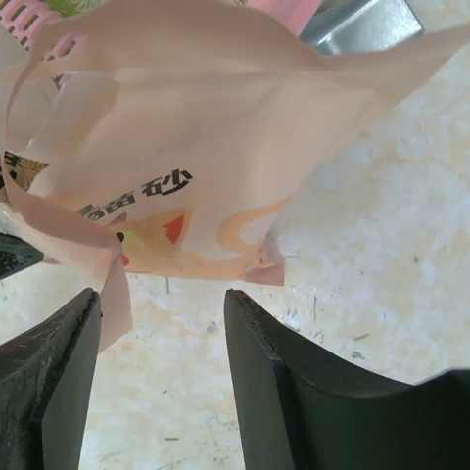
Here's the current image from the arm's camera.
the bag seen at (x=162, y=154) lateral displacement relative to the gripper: Left 0.2cm.
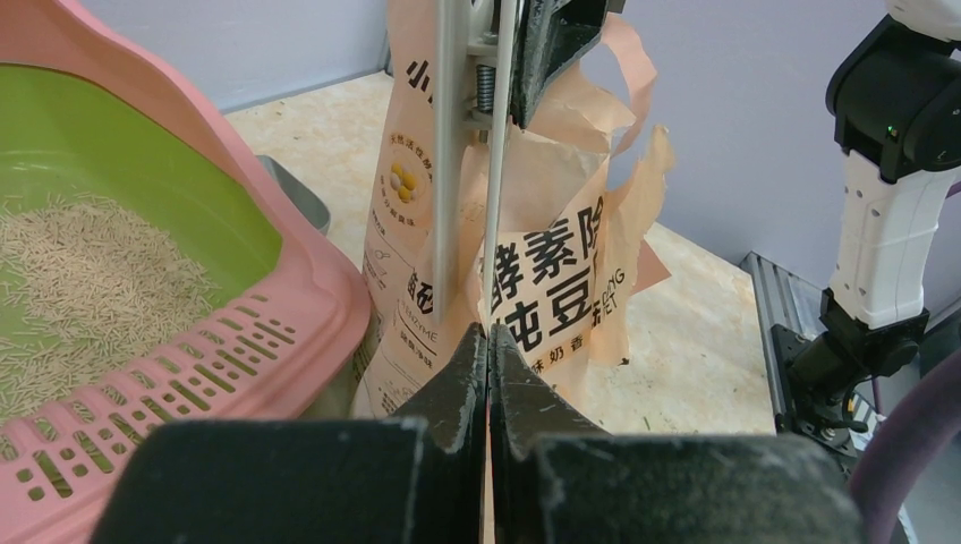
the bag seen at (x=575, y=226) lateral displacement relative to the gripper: Right 3.4cm.
